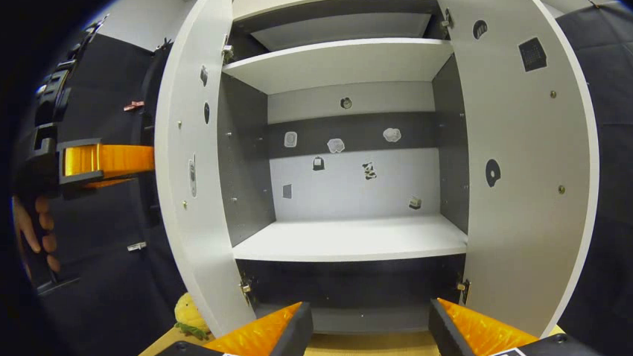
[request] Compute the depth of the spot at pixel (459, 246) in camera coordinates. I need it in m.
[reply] The spot at pixel (459, 246) sits about 0.358 m away.
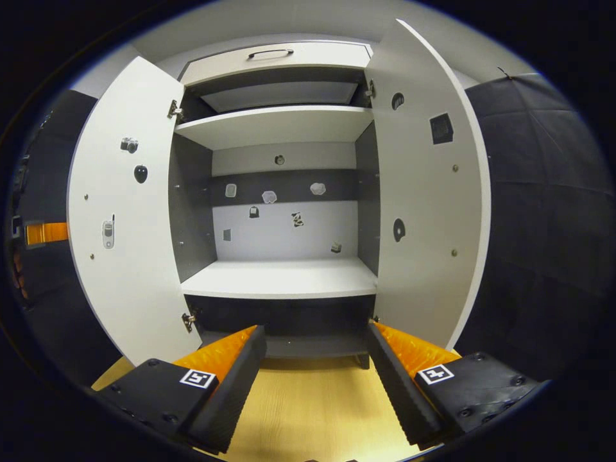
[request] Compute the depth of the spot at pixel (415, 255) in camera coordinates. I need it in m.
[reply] The spot at pixel (415, 255) sits about 0.259 m away.
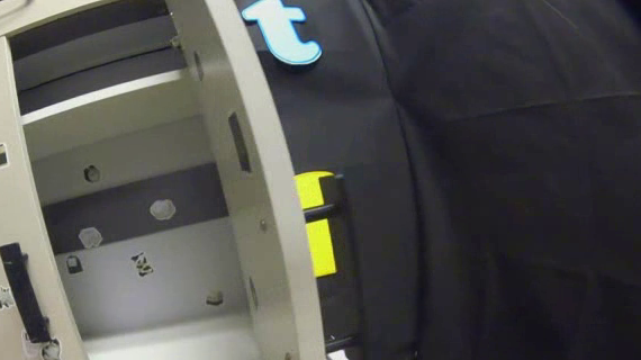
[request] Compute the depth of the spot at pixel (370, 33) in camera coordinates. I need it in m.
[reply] The spot at pixel (370, 33) sits about 0.963 m away.
